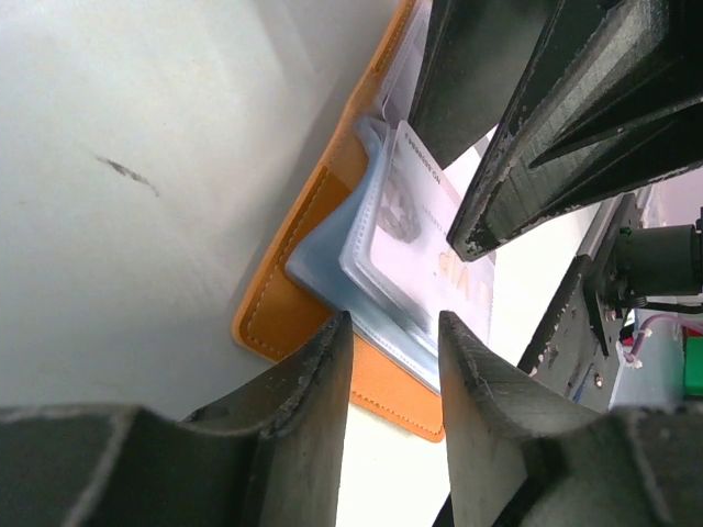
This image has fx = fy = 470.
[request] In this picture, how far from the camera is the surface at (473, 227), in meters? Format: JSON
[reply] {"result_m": 0.131}
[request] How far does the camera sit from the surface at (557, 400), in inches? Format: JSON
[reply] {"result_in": 3.0}
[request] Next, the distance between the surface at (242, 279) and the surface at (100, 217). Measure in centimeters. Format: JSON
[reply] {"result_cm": 3.8}
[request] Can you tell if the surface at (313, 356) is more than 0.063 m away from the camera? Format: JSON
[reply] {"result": true}
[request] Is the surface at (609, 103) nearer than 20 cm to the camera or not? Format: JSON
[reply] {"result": true}
